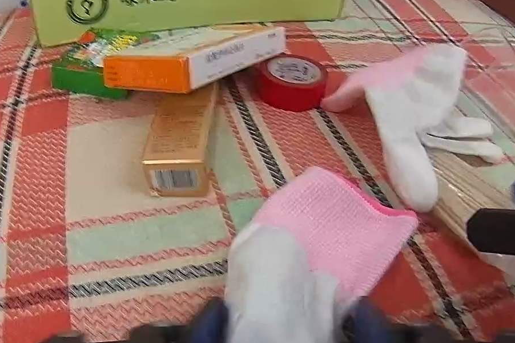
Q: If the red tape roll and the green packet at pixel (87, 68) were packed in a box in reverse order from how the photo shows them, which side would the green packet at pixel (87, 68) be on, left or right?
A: right
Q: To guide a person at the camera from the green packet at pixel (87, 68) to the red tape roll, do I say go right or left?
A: right
